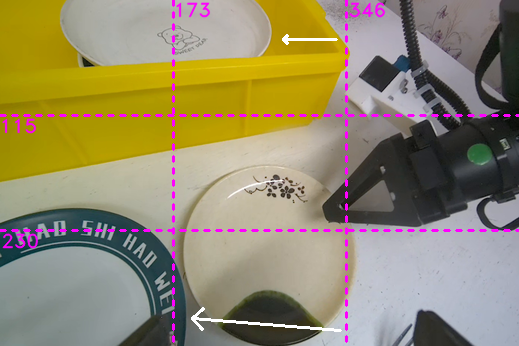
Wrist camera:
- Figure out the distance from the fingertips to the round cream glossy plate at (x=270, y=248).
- 14.3 centimetres
